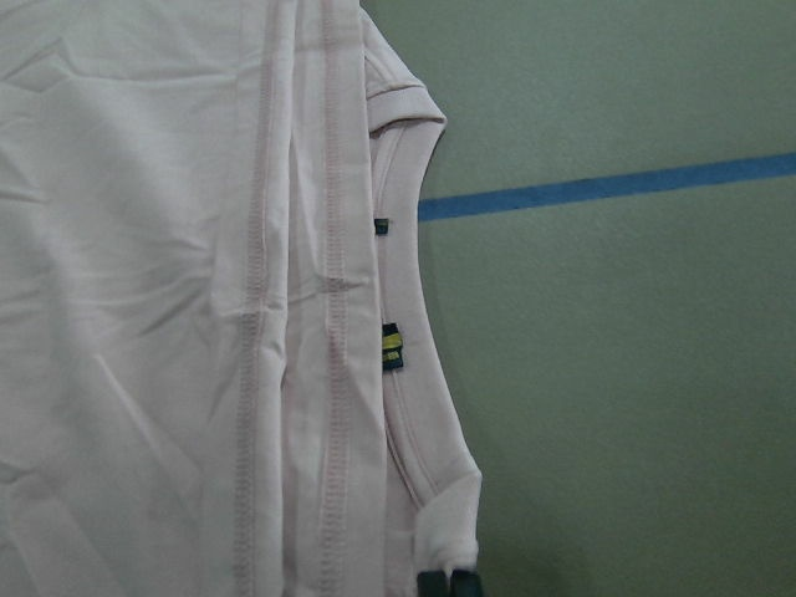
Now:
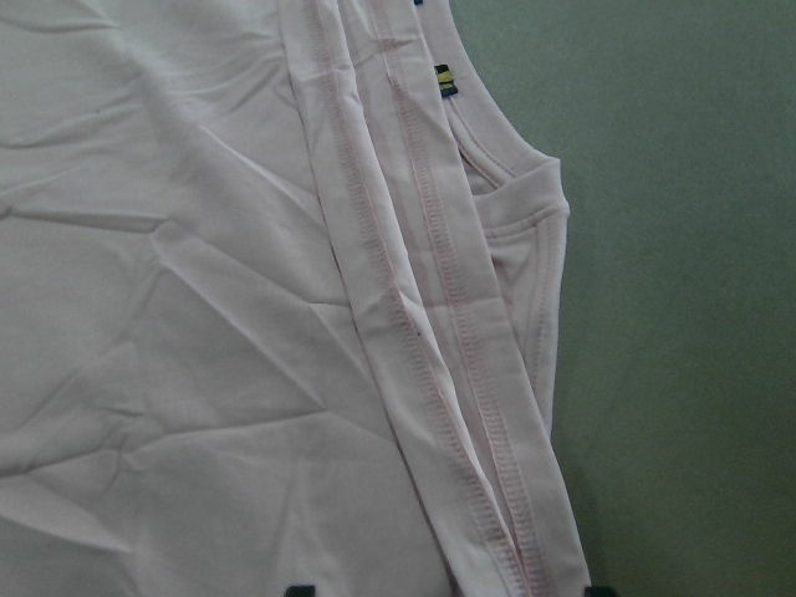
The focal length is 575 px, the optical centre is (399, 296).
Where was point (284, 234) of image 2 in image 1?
[152, 526]
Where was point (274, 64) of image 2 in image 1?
[199, 283]
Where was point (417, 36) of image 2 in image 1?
[370, 280]
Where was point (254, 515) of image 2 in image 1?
out of view
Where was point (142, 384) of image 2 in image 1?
out of view
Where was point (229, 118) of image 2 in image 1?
[130, 346]
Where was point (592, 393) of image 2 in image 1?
out of view
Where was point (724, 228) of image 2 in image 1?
out of view
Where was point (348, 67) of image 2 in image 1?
[281, 307]
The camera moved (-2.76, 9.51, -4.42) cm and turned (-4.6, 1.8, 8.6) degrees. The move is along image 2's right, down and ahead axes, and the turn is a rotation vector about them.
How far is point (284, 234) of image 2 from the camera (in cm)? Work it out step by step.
Same point in image 1: (152, 526)
Lens distortion: small
Without the rotation = (152, 526) rotated by (4.6, -1.8, -8.6) degrees = (172, 511)
Disparity in y = 511 − 234 = 277 px
Pixels from centre = 511 − 296 = 215 px
Depth = (focal length × move down − pixels from centre × move ahead) / disparity = (575 × 9.51 − 215 × (-4.42)) / 277 = (5468.25 − (-950.3)) / 277 = 6418.55 / 277 = 23.2 cm
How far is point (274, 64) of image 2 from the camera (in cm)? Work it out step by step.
Same point in image 1: (199, 283)
Lens distortion: small
Without the rotation = (199, 283) rotated by (4.6, -1.8, -8.6) degrees = (175, 268)
Disparity in y = 268 − 64 = 204 px
Pixels from centre = 268 − 296 = -28 px
Depth = (focal length × move down − pixels from centre × move ahead) / disparity = (575 × 9.51 − (-28) × (-4.42)) / 204 = (5468.25 − 123.76) / 204 = 5344.49 / 204 = 26.2 cm
